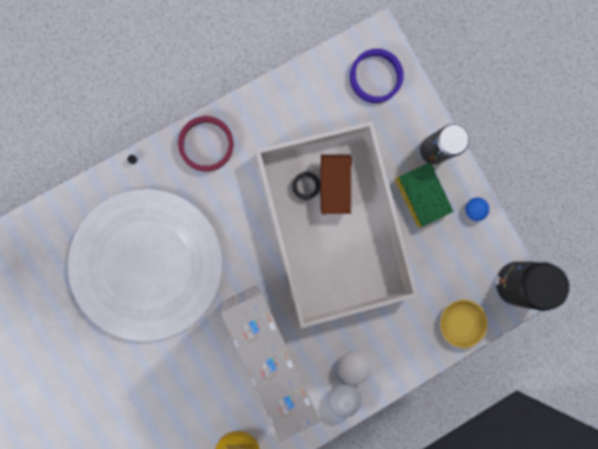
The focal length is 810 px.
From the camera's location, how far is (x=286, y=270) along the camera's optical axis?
1.321 m

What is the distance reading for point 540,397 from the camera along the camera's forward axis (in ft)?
6.971

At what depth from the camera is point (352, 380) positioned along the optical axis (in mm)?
1348

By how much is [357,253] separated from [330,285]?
71 mm

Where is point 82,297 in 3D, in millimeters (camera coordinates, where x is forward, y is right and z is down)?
(1353, -358, 121)

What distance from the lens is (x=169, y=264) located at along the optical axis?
1377 mm

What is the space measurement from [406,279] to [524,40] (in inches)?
42.39

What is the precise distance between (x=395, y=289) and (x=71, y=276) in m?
0.548

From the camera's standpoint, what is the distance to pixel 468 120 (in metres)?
2.136

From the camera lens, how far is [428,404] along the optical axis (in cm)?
210.1

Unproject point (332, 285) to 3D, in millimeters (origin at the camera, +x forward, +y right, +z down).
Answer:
(1398, 58, 105)

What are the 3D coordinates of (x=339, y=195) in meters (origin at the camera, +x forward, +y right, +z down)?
(1.349, 0.067, -0.049)

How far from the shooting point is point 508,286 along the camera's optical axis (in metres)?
1.349

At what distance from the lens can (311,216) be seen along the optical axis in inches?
55.09

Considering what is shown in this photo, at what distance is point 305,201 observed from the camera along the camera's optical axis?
140.0 cm
